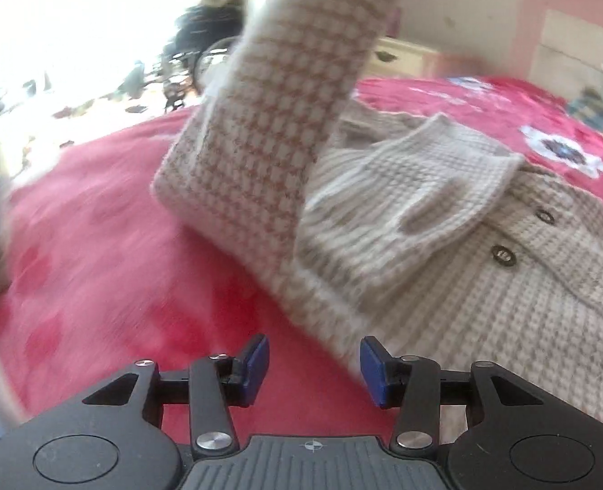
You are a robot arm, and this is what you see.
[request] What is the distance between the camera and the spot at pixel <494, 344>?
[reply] 0.193 metres
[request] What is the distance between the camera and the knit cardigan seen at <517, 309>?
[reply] 0.213 metres
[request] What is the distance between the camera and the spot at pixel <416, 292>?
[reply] 0.227 metres
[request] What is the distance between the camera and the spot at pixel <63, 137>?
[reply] 1.678 metres
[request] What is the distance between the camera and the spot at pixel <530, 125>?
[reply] 0.645 metres
